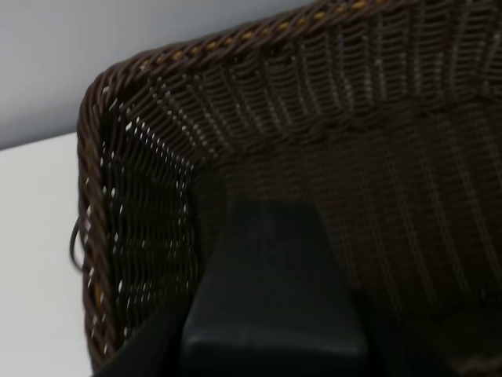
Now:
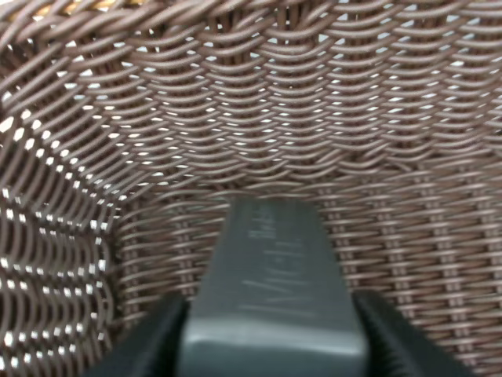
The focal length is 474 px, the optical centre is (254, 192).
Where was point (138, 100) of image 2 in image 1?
[196, 105]
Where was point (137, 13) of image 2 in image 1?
[192, 60]
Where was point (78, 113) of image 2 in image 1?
[164, 116]
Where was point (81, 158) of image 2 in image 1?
[167, 143]
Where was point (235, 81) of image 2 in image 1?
[249, 88]
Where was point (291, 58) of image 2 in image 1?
[278, 71]
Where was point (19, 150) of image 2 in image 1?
[136, 142]
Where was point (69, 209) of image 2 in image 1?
[163, 176]
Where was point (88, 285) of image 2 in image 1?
[178, 220]
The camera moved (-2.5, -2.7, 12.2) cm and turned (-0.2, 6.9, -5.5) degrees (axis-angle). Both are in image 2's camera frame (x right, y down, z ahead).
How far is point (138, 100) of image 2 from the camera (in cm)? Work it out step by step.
In image 1: (196, 105)
Lens distortion: small
With the camera's turn undone = (196, 105) rotated by (0.2, -6.9, 5.5) degrees = (146, 93)
Parallax in x = 146 - 138 = 8 px, too small to triangulate
Depth ≈ 17.2 cm
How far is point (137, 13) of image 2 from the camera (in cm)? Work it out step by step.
In image 1: (192, 60)
Lens distortion: small
With the camera's turn undone = (192, 60) rotated by (0.2, -6.9, 5.5) degrees = (146, 47)
Parallax in y = 47 - 13 = 34 px
Pixels from centre = 47 - 192 = -145 px
Depth = (focal length × move down - pixels from centre × move ahead) / parallax = (474 × (-2.7) - (-145) × 12.2) / 34 = (-1279.8 - (-1769)) / 34 = 489.2 / 34 = 14.4 cm
